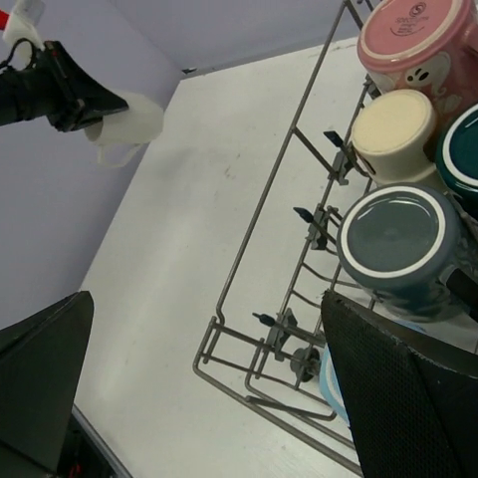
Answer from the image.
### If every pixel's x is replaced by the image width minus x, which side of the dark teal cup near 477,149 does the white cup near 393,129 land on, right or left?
right

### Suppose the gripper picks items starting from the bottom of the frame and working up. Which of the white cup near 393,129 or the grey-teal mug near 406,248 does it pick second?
the white cup

